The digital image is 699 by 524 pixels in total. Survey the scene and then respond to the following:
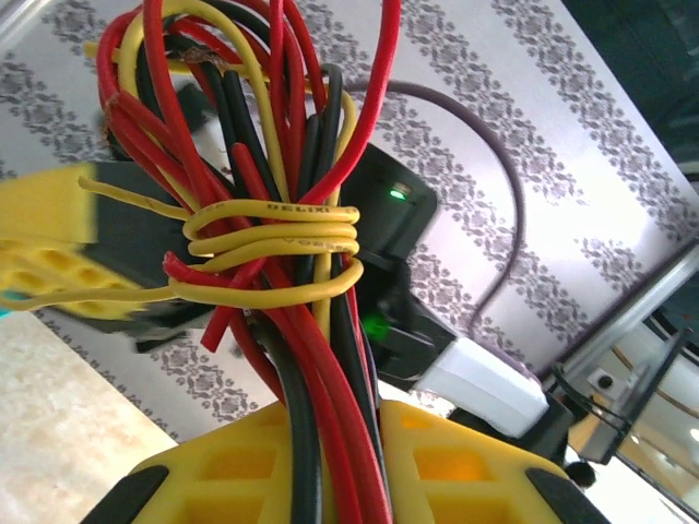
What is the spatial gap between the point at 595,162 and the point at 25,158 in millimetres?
935

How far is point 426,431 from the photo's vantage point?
7.6 centimetres

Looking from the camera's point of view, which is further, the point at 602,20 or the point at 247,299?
the point at 602,20

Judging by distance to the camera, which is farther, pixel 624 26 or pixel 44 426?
pixel 624 26

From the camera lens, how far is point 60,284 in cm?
15.8

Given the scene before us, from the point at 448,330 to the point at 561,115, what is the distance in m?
0.584

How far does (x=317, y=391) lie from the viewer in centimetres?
7.5

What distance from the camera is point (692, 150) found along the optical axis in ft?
8.627

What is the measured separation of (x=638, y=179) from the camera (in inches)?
29.44

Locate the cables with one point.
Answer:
(273, 235)

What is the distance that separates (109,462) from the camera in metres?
0.537

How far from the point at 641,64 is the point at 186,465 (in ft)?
10.919

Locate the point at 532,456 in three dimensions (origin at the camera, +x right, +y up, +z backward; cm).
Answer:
(3.0, -3.0, -6.8)

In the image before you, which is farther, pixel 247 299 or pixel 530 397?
pixel 530 397

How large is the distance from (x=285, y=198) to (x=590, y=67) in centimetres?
81.3

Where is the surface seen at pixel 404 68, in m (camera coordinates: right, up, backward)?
(0.100, 0.317, -0.687)

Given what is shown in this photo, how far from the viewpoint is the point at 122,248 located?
151 millimetres

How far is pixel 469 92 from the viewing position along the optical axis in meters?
0.700
